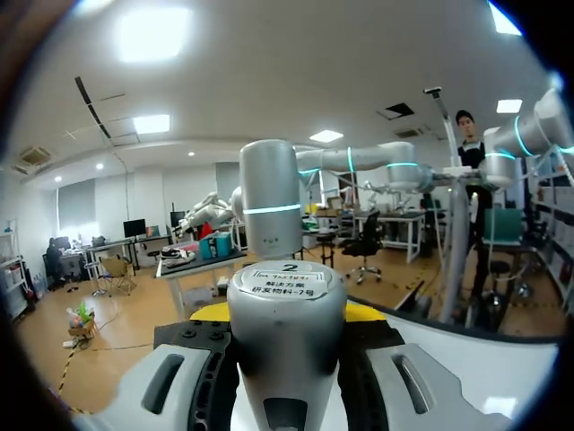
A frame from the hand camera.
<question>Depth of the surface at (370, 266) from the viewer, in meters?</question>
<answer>2.833 m.</answer>
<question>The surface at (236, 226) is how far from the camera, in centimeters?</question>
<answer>482.4 cm.</answer>
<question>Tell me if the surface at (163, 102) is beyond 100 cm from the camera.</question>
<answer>Yep.</answer>
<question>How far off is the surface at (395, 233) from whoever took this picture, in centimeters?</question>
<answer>352.3 cm.</answer>
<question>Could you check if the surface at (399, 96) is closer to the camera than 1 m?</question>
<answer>Nope.</answer>
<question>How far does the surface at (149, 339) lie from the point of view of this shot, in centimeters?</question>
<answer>121.4 cm.</answer>
